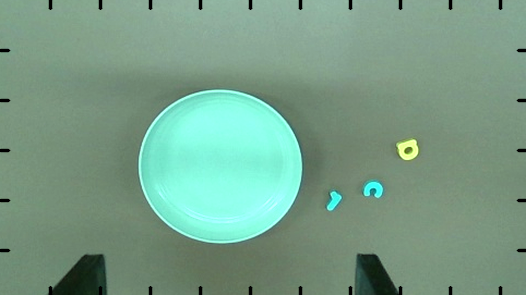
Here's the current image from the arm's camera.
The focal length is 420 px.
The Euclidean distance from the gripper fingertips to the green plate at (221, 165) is 0.375 m.
